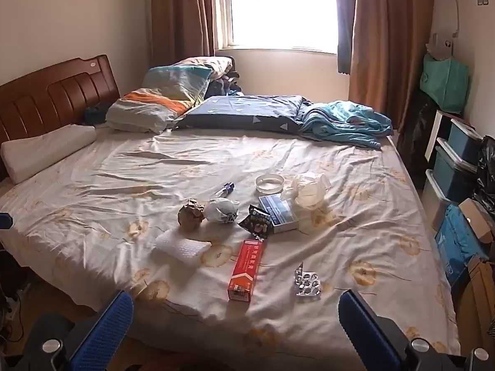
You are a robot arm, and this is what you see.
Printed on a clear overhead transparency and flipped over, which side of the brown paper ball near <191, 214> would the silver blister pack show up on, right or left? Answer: left
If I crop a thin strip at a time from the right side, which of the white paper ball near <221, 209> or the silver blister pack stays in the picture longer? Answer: the white paper ball
